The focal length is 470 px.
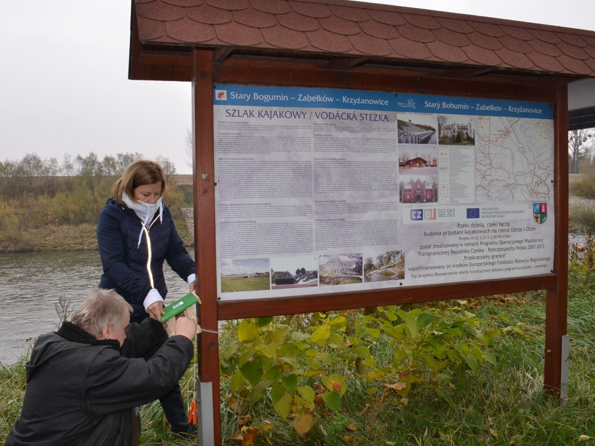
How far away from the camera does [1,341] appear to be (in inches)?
287

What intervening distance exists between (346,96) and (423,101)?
521 millimetres

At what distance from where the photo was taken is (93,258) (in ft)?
47.8

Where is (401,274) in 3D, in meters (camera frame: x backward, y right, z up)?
(-2.78, 0.62, -0.31)

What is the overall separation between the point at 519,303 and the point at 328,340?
4104 millimetres

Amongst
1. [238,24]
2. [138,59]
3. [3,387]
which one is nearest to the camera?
[238,24]

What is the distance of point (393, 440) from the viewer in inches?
110

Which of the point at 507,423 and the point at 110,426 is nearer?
the point at 110,426

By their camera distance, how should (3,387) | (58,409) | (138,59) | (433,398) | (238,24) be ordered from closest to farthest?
(58,409), (238,24), (138,59), (433,398), (3,387)

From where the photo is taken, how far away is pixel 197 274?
2401 millimetres

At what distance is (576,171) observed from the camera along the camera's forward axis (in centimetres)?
3763

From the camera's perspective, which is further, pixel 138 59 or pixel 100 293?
pixel 138 59

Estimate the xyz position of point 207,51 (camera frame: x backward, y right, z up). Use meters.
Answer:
(-2.35, -0.46, 0.87)

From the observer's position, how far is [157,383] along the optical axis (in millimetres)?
1947

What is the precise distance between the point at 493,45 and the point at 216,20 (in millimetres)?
1687

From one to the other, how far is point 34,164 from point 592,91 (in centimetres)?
2272

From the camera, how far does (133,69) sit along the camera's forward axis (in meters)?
2.88

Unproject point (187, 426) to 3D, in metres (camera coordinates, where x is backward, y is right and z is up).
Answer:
(-2.95, -0.70, -1.28)

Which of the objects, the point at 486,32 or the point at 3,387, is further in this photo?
the point at 3,387

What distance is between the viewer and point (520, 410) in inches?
119

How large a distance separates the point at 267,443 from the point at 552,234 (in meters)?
2.35

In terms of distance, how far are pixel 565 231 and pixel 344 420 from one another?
6.48 feet

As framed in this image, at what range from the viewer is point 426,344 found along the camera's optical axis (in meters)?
2.98
